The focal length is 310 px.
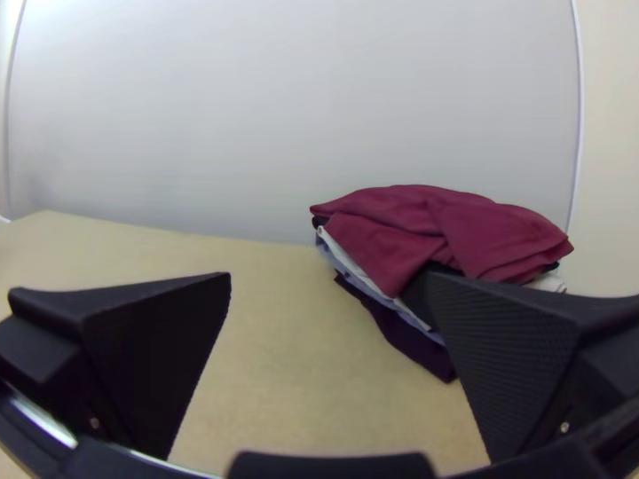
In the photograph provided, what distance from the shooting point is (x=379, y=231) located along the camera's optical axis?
0.340 meters

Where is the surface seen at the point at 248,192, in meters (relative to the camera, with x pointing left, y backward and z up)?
(0.152, -0.630, 0.097)

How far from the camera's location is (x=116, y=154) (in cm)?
63.8

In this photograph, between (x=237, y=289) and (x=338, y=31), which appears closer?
(x=237, y=289)

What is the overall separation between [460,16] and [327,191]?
1.586 ft

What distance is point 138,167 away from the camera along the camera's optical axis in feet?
2.103

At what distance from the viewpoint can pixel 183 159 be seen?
622mm

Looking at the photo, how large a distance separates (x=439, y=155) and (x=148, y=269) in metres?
0.578

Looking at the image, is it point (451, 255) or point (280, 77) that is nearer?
point (451, 255)

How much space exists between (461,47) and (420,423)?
25.53 inches

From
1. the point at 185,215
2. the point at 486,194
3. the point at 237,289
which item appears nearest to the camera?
the point at 237,289

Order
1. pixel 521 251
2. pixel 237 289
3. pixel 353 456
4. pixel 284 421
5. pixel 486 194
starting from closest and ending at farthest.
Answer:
pixel 353 456, pixel 284 421, pixel 521 251, pixel 237 289, pixel 486 194

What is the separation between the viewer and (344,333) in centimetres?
32.5

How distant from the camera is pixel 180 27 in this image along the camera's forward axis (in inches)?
20.54

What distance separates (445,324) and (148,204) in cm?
74.5

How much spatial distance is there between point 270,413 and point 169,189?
23.24 inches

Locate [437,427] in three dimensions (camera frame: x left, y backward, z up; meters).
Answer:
(-0.089, -0.196, -0.153)

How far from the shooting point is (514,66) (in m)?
0.482

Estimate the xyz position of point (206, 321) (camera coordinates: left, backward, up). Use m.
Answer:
(0.033, -0.084, -0.025)

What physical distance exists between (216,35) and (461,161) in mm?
595

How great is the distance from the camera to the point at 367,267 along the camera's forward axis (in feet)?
1.099

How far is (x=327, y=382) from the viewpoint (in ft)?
0.832

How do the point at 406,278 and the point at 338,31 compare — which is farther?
the point at 338,31
